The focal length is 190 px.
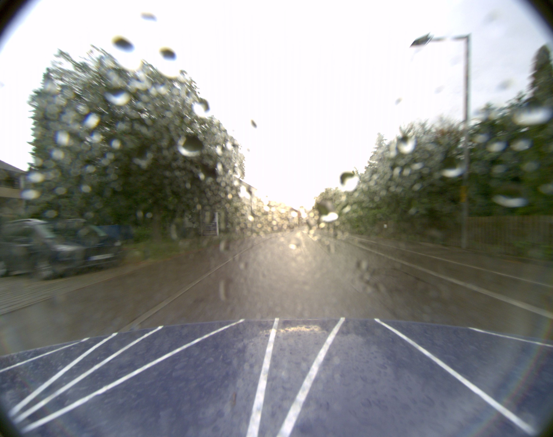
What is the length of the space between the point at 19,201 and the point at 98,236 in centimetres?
2716

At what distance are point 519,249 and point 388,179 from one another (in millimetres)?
5352

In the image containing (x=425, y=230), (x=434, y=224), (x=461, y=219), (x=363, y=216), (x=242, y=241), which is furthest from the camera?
(x=363, y=216)

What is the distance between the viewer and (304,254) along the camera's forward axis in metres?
9.35

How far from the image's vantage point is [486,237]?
7.07m

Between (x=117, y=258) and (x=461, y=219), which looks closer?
(x=117, y=258)

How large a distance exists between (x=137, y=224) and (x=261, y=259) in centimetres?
1566

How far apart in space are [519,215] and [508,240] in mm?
790

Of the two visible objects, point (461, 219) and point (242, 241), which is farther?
point (242, 241)

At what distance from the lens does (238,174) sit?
12.5m

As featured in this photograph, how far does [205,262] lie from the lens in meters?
7.53

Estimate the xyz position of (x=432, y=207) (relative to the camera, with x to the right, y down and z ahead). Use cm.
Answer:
(622, -53, 776)

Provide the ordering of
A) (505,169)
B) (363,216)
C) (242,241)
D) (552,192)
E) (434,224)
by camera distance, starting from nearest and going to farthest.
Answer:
(552,192) → (505,169) → (434,224) → (242,241) → (363,216)

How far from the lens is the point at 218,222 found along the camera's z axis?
53.4ft

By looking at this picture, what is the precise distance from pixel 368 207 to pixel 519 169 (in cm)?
1145

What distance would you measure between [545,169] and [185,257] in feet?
40.0

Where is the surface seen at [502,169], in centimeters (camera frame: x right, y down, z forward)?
(757, -170, 652)

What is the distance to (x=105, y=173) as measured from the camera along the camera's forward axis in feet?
23.9

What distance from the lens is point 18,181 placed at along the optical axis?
70.3ft

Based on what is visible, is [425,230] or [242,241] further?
[242,241]

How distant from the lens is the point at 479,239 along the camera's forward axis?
6.86 metres

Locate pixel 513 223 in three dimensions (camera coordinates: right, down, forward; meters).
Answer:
(7.03, 0.09, 5.79)

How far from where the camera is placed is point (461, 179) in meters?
8.66
